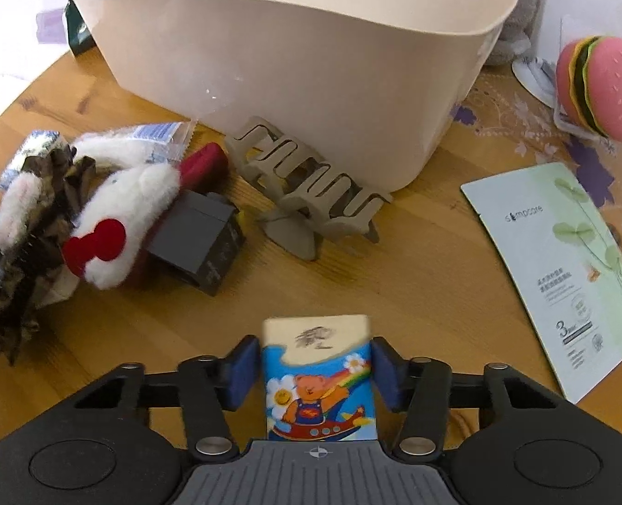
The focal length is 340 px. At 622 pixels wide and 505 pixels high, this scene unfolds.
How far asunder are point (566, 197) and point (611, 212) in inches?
2.35

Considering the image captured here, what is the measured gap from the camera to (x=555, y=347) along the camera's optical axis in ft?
0.530

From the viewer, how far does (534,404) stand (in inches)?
2.68

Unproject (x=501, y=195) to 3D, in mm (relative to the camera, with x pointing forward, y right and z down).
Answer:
(207, 128, -39)

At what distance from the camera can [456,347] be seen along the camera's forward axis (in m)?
0.167

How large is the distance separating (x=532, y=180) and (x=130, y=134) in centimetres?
28.7

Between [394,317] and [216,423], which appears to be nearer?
[216,423]

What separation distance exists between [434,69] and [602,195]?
232 millimetres

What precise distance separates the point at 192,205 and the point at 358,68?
10.3 centimetres

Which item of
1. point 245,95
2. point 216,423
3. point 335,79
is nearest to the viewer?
point 216,423

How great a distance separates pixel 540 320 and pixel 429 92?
144 millimetres

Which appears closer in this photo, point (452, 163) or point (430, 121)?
point (430, 121)

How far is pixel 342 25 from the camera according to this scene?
100 mm

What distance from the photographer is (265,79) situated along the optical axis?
147 millimetres

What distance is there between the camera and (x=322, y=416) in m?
0.110

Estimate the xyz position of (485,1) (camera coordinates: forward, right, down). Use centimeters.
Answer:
(18.5, 12.9, -19.1)

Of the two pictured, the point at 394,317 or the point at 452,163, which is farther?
the point at 452,163

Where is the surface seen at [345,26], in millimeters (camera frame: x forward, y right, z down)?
(100, 11, -78)

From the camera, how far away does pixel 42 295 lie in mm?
152

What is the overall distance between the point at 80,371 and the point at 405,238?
20.5cm

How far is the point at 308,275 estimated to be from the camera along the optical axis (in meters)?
0.185

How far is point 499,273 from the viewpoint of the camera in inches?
7.26

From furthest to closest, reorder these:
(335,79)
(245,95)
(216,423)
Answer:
(245,95) > (335,79) > (216,423)
